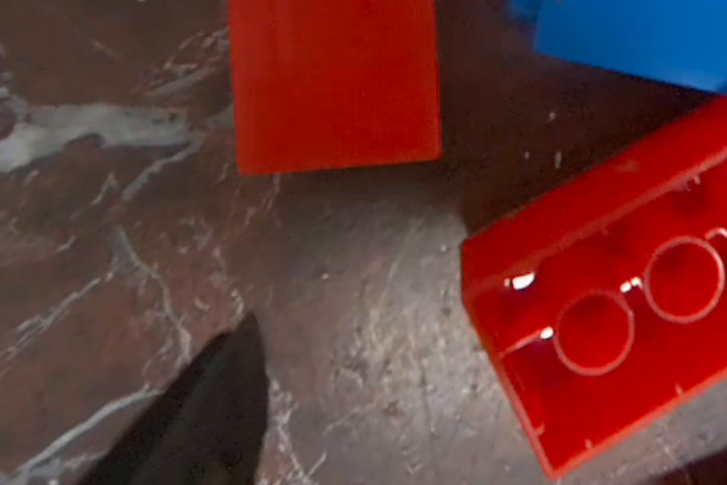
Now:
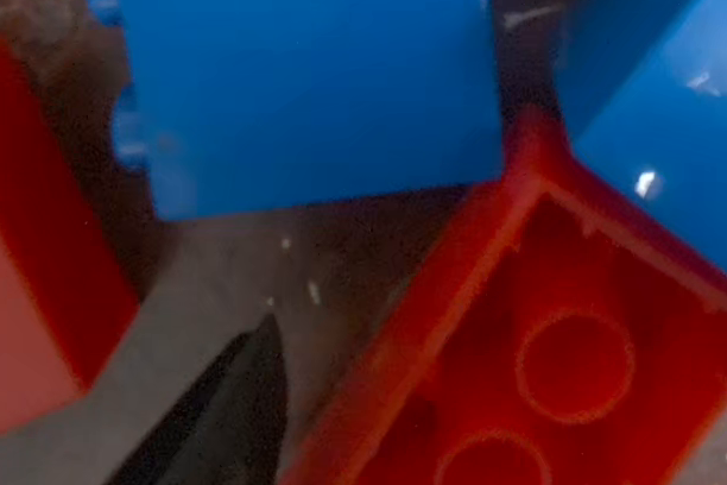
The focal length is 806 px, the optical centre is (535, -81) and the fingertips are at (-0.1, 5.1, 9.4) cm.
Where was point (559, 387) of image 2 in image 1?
out of view
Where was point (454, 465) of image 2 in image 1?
[668, 251]
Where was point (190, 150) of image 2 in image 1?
[571, 13]
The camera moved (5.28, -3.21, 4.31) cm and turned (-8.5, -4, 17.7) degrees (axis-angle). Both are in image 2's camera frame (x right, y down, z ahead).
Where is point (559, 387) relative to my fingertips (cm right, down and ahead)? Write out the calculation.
Match in image 1: out of view, so can't triangulate
Depth ≈ 8.7 cm
Right of the camera ≈ 0.3 cm
Down from the camera ≈ 4.7 cm
Offset = (right, down, depth) - fingertips = (0.3, 4.7, 8.7) - (-0.1, 5.1, 9.4) = (0.4, -0.4, -0.7) cm
Would closing now pinch that exact spot? yes
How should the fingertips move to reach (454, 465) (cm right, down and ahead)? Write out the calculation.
Match in image 1: (668, 251)
Lens distortion: small
Corrected for the turn = (668, 251) rotated by (8.5, 4, -17.7) degrees = (793, 62)
Shift in y = 62 - 465 = -403 px
Pixels from centre = 62 - (-81) = 143 px
Depth = (focal length * move down - pixels from centre * move ahead) / shift = (806 * (-3.21) - 143 * 4.31) / (-403) = (-2587.26 - 616.33) / (-403) = -3203.59 / (-403) = 7.9 cm
Right of the camera ≈ -0.8 cm
Down from the camera ≈ 5.1 cm
Offset = (right, down, depth) - fingertips = (-0.8, 5.1, 7.9) - (-0.1, 5.1, 9.4) = (-0.7, 0.0, -1.5) cm
Would closing now pinch that exact spot? yes
